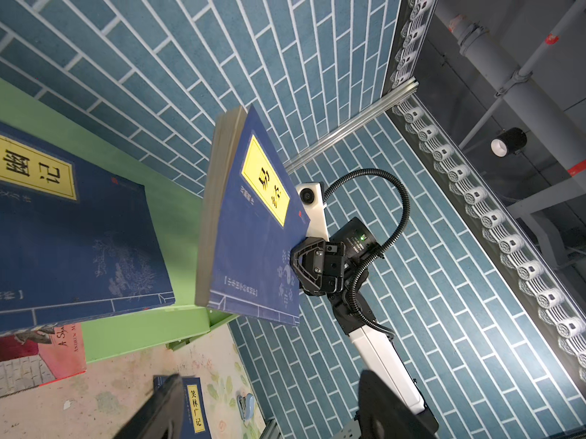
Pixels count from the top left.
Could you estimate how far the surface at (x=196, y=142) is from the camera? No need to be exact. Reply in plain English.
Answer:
The surface at (x=196, y=142) is at a depth of 63 centimetres.
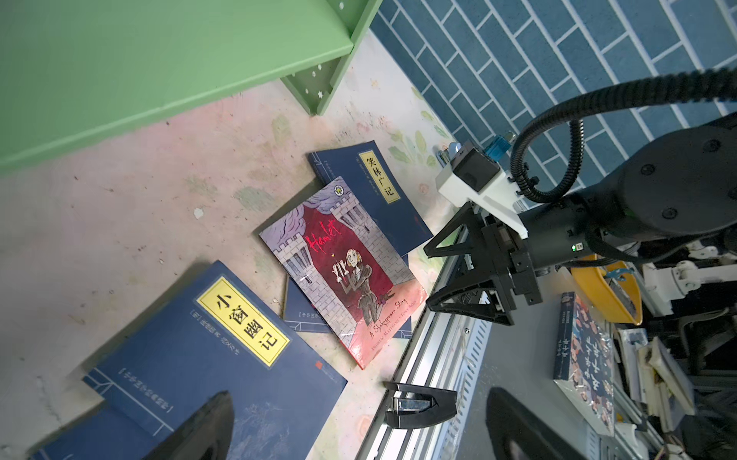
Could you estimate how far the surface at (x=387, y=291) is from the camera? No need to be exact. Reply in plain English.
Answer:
The surface at (x=387, y=291) is at a depth of 35 centimetres.
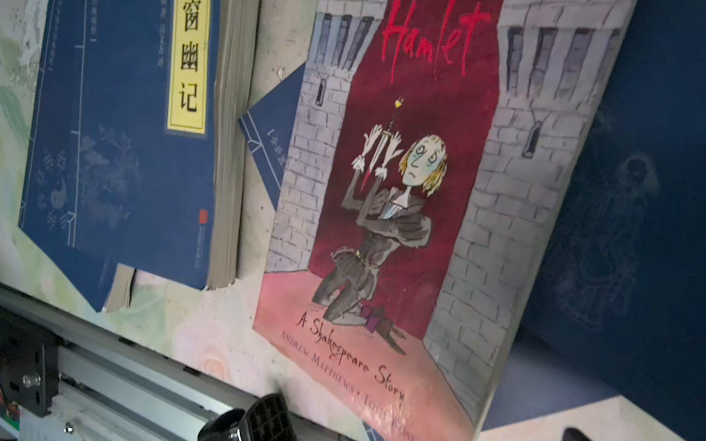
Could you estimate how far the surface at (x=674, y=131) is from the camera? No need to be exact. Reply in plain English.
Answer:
The surface at (x=674, y=131) is at a depth of 11 centimetres.
